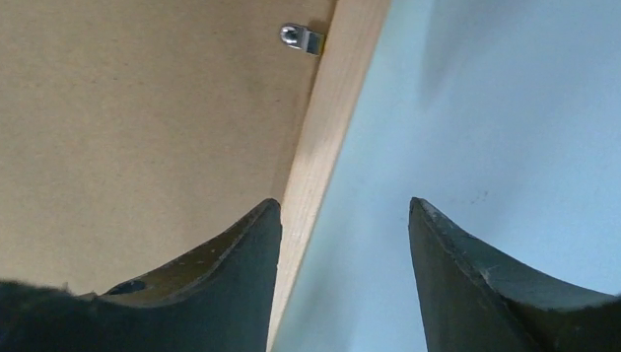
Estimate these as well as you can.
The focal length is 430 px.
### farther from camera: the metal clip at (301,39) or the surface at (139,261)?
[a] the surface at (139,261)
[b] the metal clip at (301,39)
a

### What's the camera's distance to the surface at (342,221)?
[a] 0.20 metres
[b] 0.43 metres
a

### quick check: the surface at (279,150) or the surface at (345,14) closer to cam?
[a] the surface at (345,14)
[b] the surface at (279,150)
a

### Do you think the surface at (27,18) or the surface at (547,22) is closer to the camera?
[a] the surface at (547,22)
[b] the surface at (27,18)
a

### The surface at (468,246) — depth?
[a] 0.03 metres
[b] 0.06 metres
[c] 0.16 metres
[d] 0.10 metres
d

